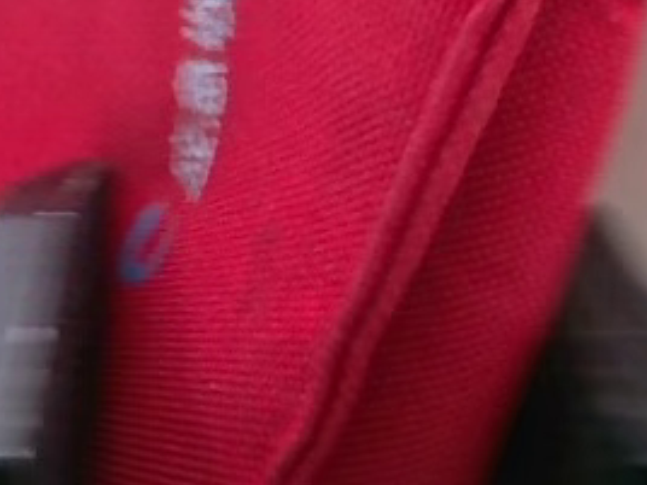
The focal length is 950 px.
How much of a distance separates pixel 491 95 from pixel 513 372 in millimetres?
19

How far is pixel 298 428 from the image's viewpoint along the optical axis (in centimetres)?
6.5

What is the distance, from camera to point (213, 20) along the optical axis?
79 millimetres

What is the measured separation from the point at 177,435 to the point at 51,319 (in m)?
0.014

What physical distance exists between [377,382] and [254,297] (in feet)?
0.034

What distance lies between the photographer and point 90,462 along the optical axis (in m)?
0.070

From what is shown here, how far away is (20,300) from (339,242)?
0.023 meters

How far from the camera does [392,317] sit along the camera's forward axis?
0.065m

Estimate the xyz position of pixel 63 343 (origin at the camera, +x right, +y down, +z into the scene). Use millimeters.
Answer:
(-17, 7, 62)

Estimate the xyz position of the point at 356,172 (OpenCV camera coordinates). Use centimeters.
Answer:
(0.2, -0.5, 6.4)

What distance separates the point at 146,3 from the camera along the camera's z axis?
3.38 inches

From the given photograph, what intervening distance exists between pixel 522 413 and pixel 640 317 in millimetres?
10

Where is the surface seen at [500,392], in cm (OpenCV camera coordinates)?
(1.2, 1.0, 6.8)

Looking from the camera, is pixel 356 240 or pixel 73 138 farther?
pixel 73 138

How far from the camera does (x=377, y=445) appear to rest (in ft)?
0.224

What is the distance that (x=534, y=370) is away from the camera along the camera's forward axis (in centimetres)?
6.7

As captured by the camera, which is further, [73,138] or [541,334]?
[73,138]

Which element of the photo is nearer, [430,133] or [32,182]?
[430,133]

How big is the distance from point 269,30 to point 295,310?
0.023 meters

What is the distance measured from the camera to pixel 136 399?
0.073 m

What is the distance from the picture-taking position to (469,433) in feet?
0.224
